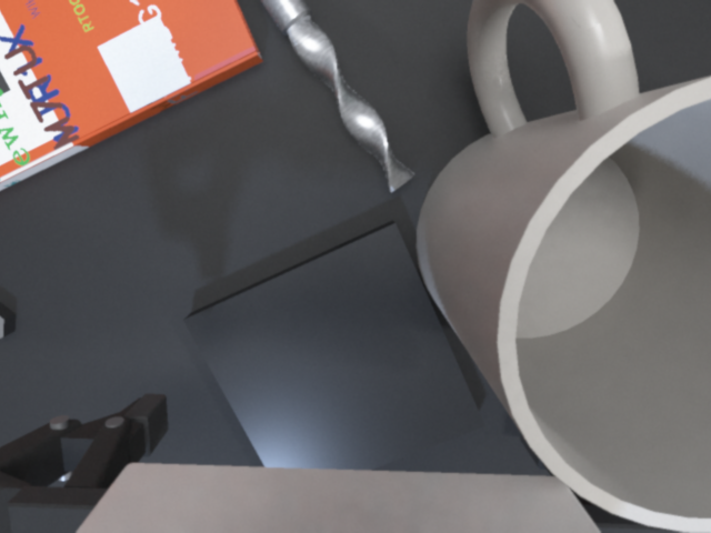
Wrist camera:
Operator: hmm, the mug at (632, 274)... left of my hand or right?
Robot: right
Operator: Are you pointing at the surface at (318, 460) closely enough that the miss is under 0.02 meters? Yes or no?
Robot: no
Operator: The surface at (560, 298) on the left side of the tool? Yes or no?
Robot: no
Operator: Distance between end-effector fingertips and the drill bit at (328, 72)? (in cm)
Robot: 11.0
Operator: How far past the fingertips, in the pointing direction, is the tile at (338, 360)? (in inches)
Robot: 1.2
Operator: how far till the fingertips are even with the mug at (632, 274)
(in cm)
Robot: 3.1
